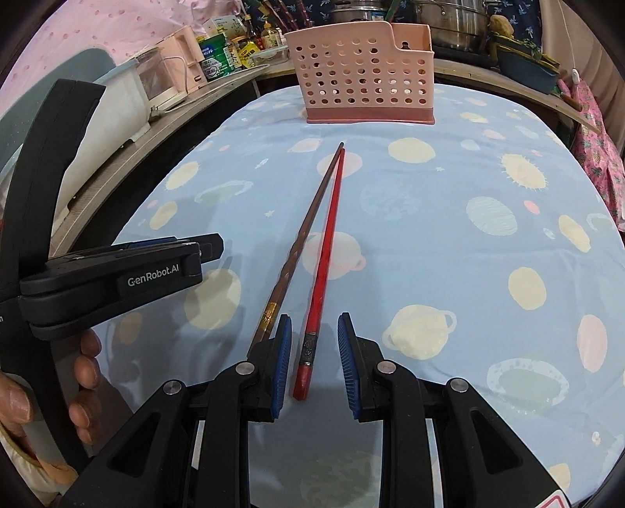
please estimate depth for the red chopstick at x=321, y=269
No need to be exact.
Estimated at 16 centimeters.
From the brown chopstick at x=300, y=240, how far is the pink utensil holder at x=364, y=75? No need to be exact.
They're about 23 centimeters apart.
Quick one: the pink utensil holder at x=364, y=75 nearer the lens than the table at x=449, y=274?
No.
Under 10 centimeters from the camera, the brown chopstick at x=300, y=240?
No.
